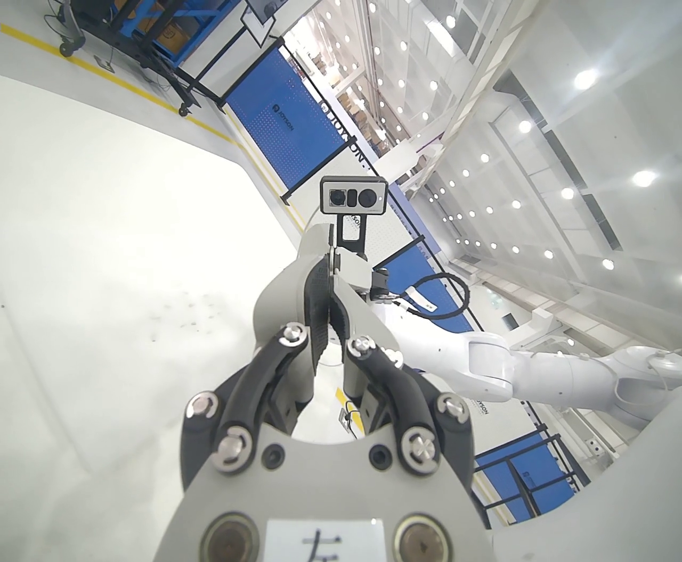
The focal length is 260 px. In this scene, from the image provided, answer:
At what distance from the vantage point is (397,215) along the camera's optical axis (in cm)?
302.9

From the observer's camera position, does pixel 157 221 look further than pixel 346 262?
Yes

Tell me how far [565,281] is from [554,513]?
648.8 cm

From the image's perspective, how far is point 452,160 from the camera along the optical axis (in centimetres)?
577.4

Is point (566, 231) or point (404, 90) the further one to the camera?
point (404, 90)

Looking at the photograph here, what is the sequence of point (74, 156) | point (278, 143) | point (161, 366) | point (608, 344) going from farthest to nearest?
point (608, 344), point (278, 143), point (74, 156), point (161, 366)

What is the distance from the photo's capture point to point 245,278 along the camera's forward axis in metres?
0.437

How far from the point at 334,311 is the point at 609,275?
6188 millimetres

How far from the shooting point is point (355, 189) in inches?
9.65

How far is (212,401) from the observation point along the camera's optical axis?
2.96 inches

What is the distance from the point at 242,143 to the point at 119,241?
3521 millimetres

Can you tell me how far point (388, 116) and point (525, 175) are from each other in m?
3.182

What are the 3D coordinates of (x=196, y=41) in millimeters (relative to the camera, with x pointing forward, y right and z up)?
(2317, -1316, 2363)

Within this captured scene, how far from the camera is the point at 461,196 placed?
6.089 meters

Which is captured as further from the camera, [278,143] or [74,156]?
[278,143]

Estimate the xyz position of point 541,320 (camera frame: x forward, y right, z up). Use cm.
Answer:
(489.9, 420.9, -77.9)

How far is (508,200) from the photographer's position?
5101 millimetres

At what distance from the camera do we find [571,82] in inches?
113.26

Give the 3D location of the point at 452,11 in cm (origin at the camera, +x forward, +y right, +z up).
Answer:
(341.6, 180.3, 399.5)

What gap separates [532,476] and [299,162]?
4694mm

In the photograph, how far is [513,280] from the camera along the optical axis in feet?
19.774

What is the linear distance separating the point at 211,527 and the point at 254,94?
158.49 inches

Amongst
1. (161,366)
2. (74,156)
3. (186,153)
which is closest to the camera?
(161,366)
